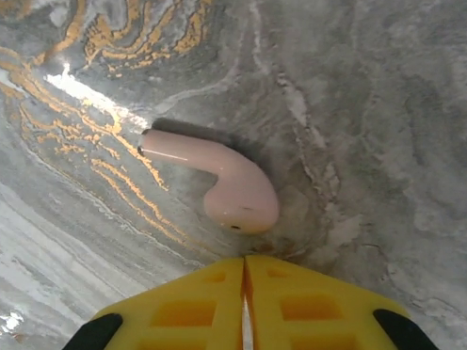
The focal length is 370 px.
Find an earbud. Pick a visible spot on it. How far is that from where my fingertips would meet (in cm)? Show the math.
Where the fingertips would meet: pixel (247, 272), depth ≈ 9.3 cm
Earbud: pixel (240, 202), depth ≈ 7.8 cm
Ahead = object depth - fingertip depth = 7.8 - 9.3 = -1.5 cm
Right of the fingertips ≈ -0.2 cm
Down from the fingertips ≈ -2.1 cm
Distance = sqrt(ahead^2 + right^2 + down^2) = sqrt((-1.5)^2 + (-0.2)^2 + (-2.1)^2) = 2.6 cm
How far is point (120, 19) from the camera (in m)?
0.073
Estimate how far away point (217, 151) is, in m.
0.078
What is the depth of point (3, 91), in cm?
8.4
